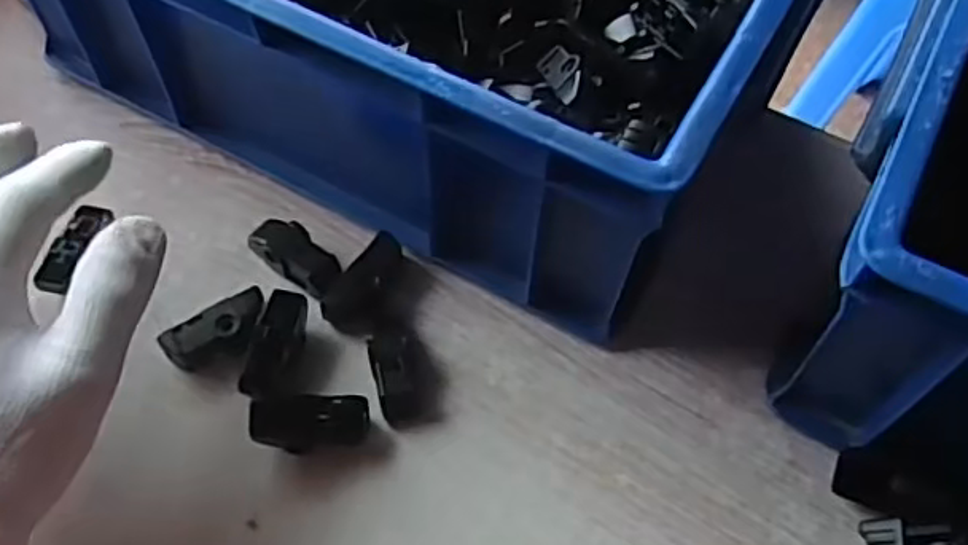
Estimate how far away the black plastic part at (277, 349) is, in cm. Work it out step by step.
Edges: (293, 291), (255, 397)
Real size: about 4.8 cm
Apparent size = sqrt((293 - 255)^2 + (397 - 291)^2) = 113 px
Focal length: about 900 px
Depth = focal length * real size / apparent size = 900 * 4.8 / 113 = 38.2 cm
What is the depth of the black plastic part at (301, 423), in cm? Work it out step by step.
Edges: (249, 423), (370, 423)
Real size: about 5.0 cm
Apparent size = 370 - 249 = 121 px
Depth = focal length * real size / apparent size = 900 * 5.0 / 121 = 37.2 cm
